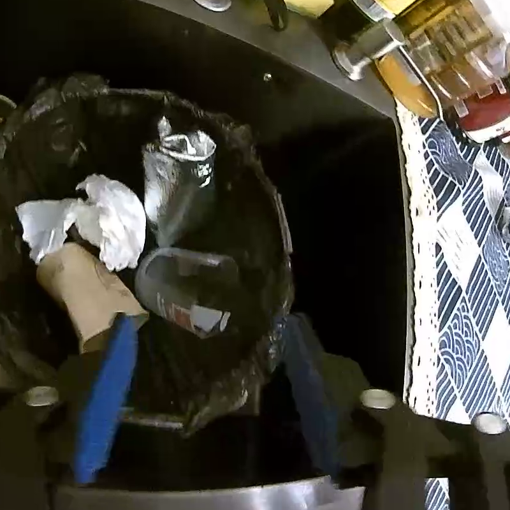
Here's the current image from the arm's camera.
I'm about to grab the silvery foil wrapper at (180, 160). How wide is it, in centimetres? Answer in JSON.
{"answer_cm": 5.6}
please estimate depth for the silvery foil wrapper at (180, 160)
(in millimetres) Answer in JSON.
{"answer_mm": 293}
